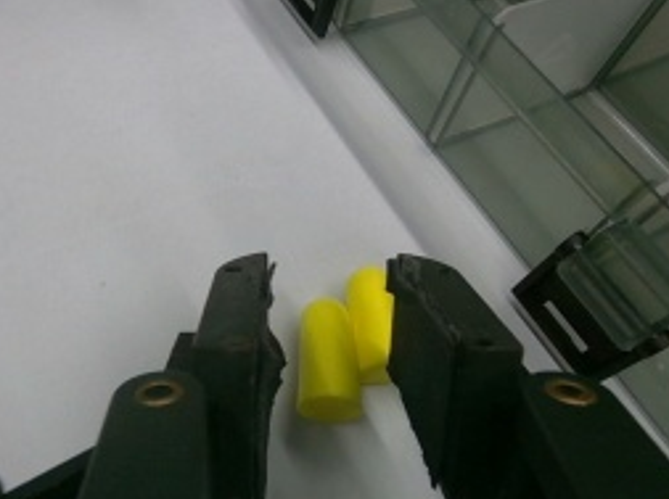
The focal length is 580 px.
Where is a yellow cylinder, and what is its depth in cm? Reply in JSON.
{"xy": [329, 402], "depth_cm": 10.8}
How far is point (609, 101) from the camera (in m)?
0.172
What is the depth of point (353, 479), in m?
0.114
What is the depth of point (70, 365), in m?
0.117
